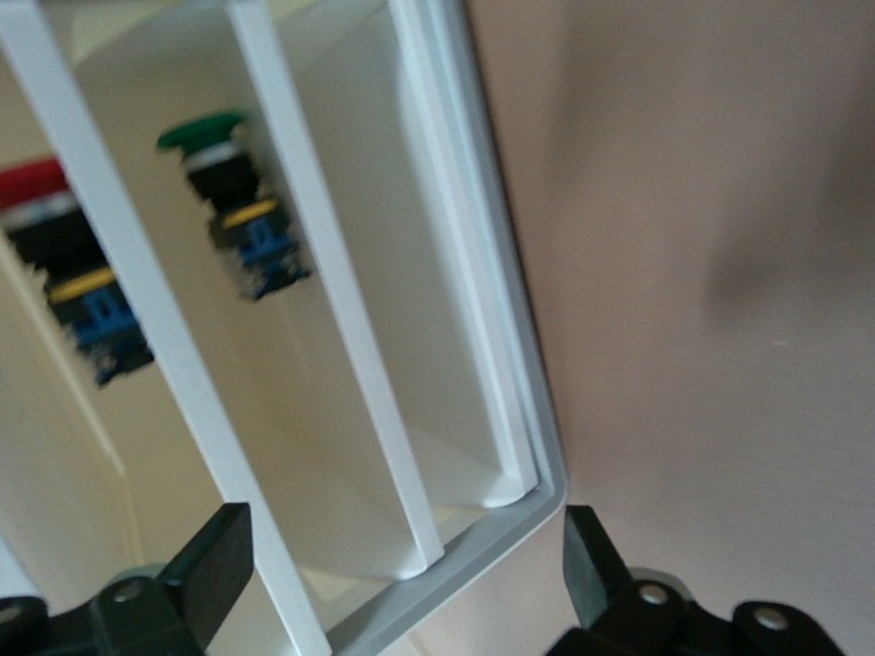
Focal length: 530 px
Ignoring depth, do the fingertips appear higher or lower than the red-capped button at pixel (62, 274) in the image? Lower
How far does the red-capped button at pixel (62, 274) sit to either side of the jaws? Left 4.8 inches
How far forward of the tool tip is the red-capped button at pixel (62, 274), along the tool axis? 1.0 inches
